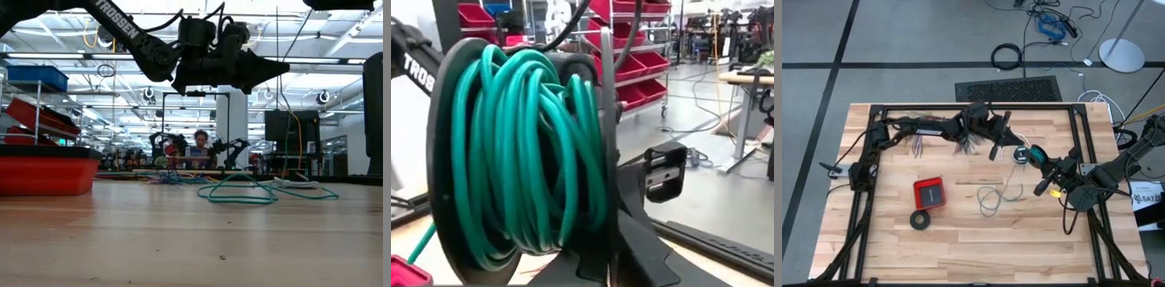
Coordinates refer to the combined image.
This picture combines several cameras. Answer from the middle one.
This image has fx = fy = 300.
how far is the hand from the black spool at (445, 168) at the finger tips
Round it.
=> About 6 cm
